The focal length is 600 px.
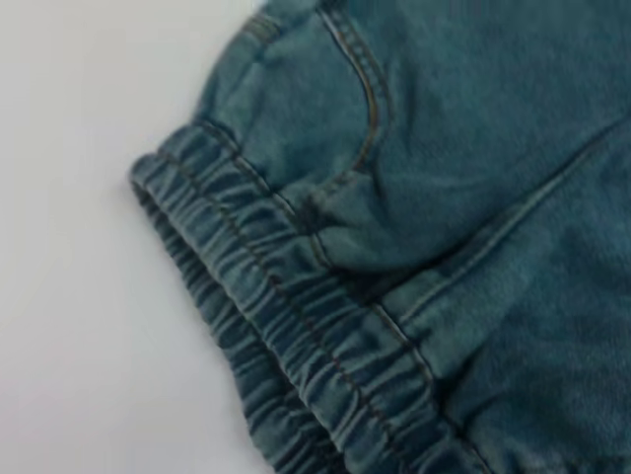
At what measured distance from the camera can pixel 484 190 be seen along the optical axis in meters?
0.26

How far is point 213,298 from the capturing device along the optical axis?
259 mm

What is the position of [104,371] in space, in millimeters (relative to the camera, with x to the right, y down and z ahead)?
(-88, 56, 259)

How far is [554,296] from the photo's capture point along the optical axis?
246 millimetres

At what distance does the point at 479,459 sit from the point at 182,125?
0.638 ft

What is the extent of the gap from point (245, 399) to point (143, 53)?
17.6 cm

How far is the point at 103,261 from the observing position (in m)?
0.27

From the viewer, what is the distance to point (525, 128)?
0.863ft

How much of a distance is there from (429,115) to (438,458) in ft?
0.48

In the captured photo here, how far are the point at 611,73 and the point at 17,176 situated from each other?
27.6 centimetres

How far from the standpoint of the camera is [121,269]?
271 mm

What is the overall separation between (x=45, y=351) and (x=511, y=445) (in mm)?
198

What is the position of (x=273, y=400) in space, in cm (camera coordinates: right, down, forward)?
(-1.4, 6.5, 24.5)

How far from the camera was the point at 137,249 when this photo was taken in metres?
0.27

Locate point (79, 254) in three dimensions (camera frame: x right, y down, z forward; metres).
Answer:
(-0.104, 0.007, 0.275)

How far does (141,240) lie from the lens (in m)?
0.27

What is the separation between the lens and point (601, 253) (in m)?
0.24

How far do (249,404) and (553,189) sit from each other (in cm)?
15.5
